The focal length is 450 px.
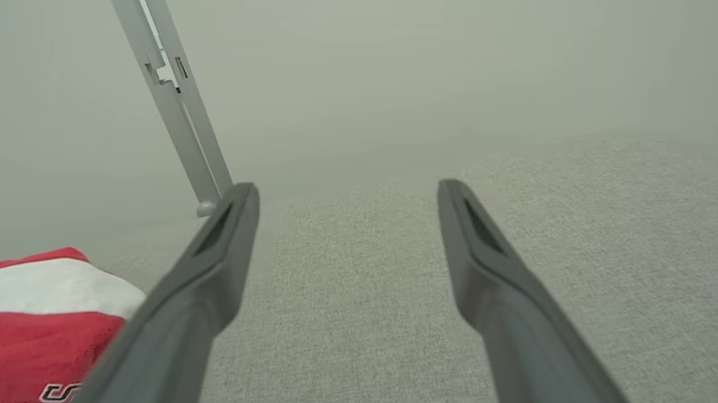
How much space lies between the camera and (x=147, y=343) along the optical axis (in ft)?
0.224

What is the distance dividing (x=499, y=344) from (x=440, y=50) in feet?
2.280

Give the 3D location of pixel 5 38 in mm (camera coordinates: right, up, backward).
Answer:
(-565, 259, -660)

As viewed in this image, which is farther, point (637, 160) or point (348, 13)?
point (348, 13)

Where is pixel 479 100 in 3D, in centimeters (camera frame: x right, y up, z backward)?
(20.3, 16.9, -75.9)

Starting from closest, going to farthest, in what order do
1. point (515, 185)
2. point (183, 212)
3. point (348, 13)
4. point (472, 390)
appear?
point (472, 390) → point (515, 185) → point (348, 13) → point (183, 212)

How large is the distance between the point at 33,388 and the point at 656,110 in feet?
2.980

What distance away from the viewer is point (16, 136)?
74.0 cm

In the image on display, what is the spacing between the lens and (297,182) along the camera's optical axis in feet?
2.672

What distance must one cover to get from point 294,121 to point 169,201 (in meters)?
0.284

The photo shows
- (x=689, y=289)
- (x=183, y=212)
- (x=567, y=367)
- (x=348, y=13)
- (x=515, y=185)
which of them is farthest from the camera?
(x=183, y=212)

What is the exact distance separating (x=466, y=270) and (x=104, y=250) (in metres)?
0.484

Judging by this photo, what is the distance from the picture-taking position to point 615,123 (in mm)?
789

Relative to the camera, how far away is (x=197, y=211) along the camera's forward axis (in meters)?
0.833

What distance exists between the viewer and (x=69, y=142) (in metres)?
0.752

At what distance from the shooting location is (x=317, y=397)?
0.866 ft

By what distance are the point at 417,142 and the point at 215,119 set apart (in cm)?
35.1

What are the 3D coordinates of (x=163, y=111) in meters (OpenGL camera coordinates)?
(-0.331, 0.153, -0.738)

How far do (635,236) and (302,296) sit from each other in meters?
0.237

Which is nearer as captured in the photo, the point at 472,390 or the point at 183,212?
the point at 472,390

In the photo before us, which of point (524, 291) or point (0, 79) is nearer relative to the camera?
point (524, 291)

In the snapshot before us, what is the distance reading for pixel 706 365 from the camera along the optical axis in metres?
0.238

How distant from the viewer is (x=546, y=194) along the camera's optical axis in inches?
15.47
